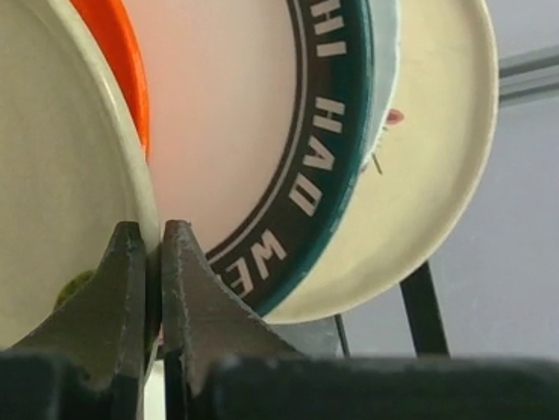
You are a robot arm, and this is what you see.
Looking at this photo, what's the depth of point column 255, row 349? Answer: approx. 8.1 cm
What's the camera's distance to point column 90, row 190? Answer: approx. 16.1 cm
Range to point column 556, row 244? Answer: approx. 51.9 cm
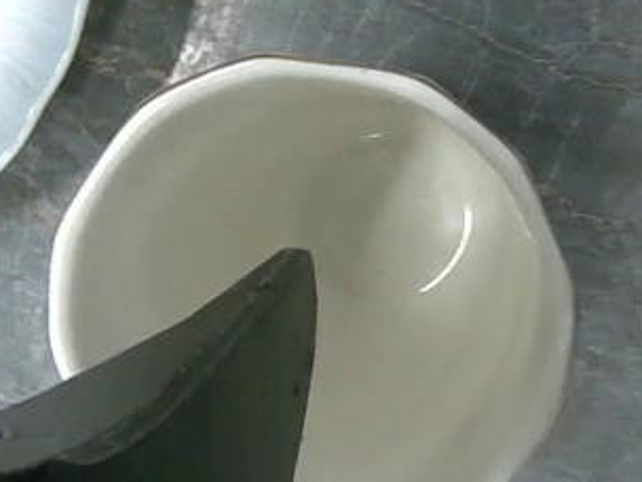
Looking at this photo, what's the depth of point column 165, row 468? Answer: approx. 8.5 cm
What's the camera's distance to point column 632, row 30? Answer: approx. 23.4 cm
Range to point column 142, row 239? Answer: approx. 15.8 cm
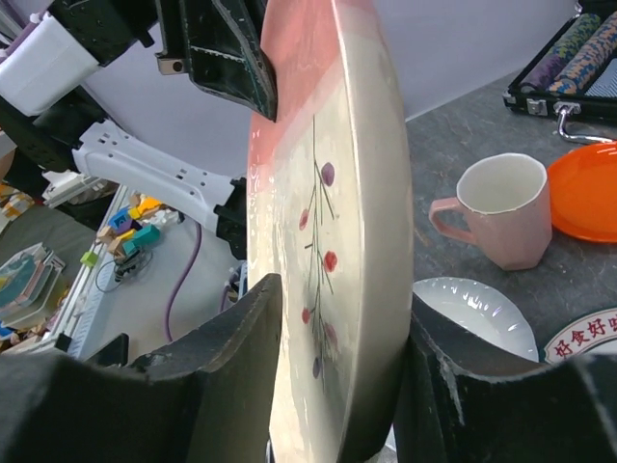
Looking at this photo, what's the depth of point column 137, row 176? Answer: approx. 53.6 cm
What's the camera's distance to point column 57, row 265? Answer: approx. 280.3 cm
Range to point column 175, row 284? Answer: approx. 75.5 cm
